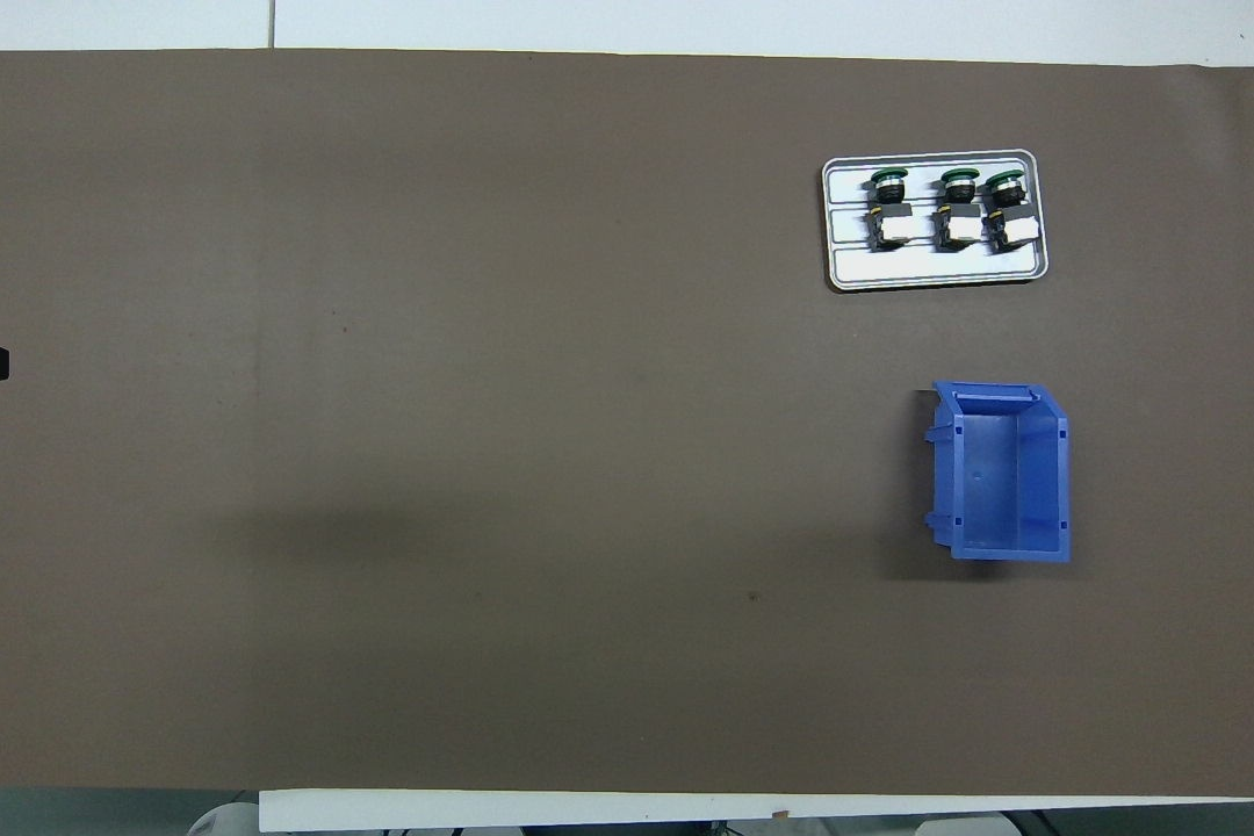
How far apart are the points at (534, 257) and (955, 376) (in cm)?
47.1
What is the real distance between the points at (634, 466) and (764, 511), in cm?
14.7
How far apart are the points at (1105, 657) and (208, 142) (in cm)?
111.5
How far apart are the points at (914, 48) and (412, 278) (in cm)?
61.4
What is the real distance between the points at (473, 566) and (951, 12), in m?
0.814
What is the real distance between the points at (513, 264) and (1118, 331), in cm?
66.0
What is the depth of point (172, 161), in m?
0.878
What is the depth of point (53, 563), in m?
0.838
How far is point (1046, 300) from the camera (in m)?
0.867
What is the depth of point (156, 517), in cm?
83.8
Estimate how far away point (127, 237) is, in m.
0.872
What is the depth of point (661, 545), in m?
0.843
